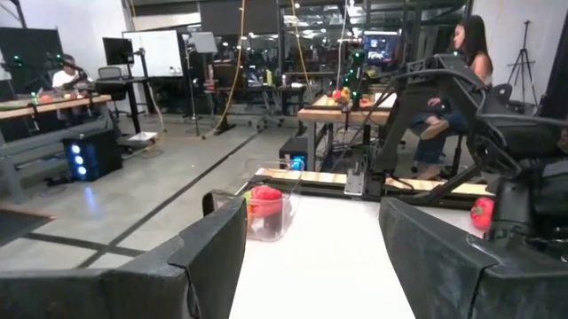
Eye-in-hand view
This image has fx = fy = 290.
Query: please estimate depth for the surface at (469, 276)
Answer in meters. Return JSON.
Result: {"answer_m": 0.06}
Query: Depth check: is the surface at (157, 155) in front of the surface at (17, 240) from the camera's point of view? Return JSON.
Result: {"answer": false}
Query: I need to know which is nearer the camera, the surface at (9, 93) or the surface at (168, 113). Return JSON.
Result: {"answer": "surface at (9, 93)"}
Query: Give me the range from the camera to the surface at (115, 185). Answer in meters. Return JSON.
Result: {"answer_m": 3.00}
